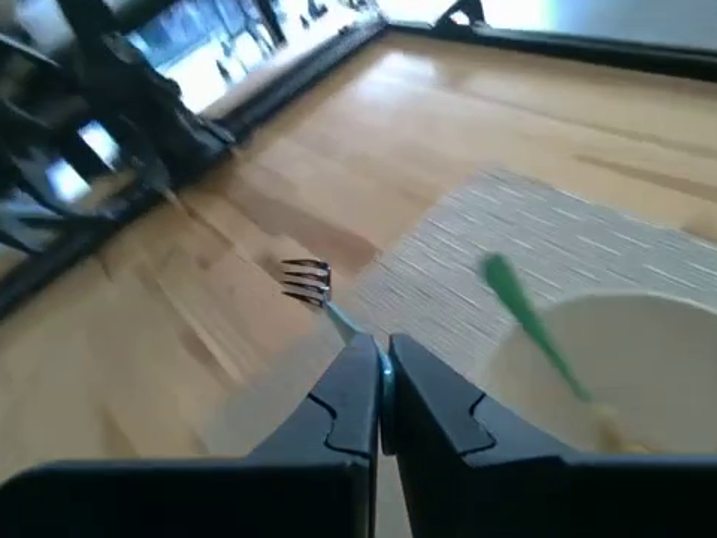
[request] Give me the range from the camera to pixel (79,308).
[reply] Approx. 21.2 inches.
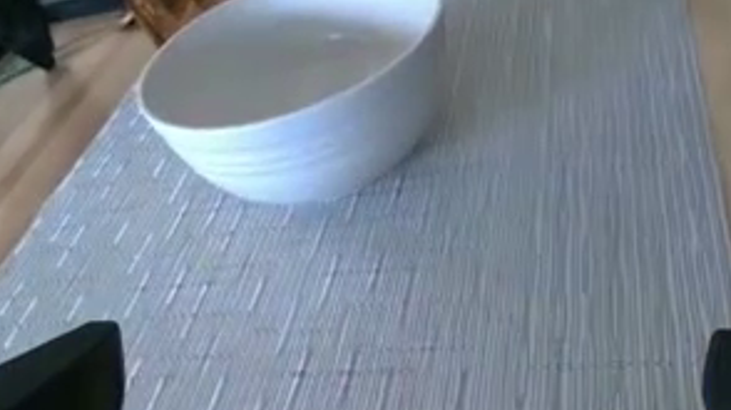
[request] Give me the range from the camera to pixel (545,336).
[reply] Approx. 12.0 inches.
